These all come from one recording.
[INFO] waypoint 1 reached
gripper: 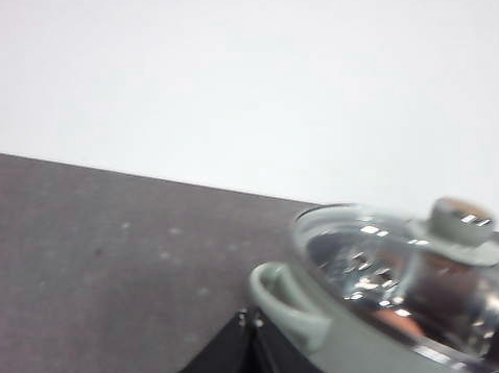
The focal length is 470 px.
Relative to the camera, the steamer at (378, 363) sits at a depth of two hundred eighty-nine millimetres.
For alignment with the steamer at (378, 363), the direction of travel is right.
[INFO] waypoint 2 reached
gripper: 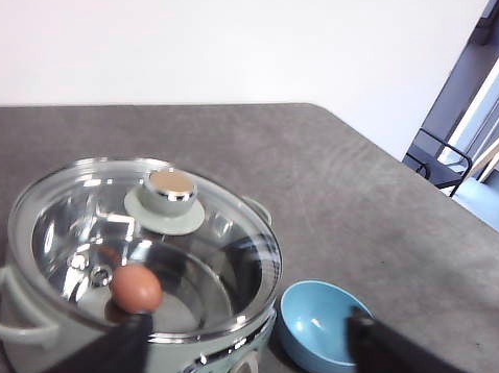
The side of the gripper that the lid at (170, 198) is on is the left.
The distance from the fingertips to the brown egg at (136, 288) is three hundred fifty-five millimetres.
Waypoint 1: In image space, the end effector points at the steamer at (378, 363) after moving down.
